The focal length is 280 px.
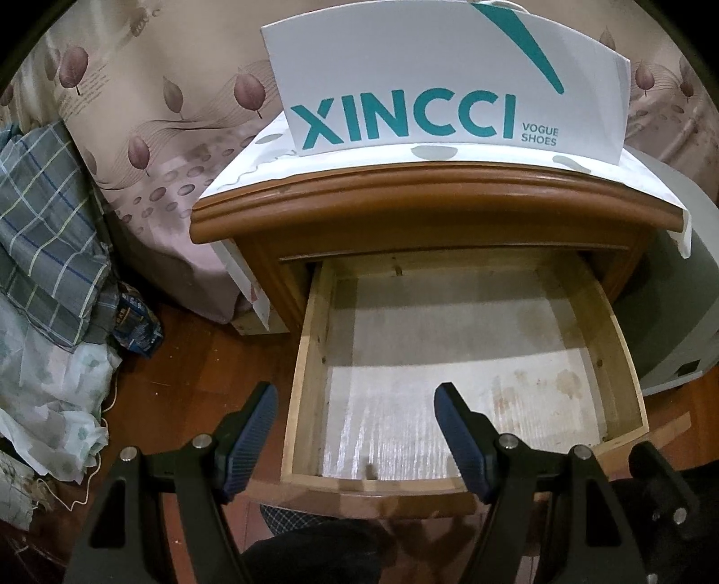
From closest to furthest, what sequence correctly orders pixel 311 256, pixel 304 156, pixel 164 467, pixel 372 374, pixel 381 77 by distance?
pixel 164 467
pixel 381 77
pixel 304 156
pixel 311 256
pixel 372 374

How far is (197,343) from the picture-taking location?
28.66 inches

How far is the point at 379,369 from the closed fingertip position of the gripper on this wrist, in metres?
0.190

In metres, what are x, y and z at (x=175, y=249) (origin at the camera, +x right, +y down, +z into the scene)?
(-0.408, -0.136, 0.519)

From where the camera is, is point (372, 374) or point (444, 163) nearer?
point (444, 163)

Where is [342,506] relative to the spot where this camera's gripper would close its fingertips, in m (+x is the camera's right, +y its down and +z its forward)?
(-0.007, 0.083, 0.003)

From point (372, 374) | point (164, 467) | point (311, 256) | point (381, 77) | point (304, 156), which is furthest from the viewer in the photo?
point (372, 374)

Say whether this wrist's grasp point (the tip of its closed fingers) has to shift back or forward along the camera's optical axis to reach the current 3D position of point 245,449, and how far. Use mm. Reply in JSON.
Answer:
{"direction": "back", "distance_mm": 54}

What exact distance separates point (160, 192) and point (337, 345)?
0.535m

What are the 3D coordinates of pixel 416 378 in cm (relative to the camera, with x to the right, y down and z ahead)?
(7.0, 8.0, 30.1)

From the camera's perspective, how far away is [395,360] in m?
0.319

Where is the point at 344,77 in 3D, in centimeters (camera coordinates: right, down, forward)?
(-0.7, -15.6, 13.8)

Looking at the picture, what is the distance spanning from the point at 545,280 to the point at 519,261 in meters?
0.050

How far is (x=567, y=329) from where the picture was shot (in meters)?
0.290

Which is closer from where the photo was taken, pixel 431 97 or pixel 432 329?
pixel 431 97

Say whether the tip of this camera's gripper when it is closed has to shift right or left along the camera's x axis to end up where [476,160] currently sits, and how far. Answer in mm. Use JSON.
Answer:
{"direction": "right", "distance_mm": 76}

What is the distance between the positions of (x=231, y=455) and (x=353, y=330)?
0.285 m

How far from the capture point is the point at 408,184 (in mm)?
153

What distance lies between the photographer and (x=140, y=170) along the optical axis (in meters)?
0.421

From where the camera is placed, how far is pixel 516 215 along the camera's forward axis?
7.06 inches

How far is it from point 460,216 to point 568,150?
0.119 m

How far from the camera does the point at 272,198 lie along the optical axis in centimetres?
16.8

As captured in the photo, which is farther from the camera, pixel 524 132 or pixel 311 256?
pixel 311 256

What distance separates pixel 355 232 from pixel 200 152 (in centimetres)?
47.4

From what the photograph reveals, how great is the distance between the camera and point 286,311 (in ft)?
1.000

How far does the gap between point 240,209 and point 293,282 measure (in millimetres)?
122

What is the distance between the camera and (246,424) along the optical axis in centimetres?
8.2
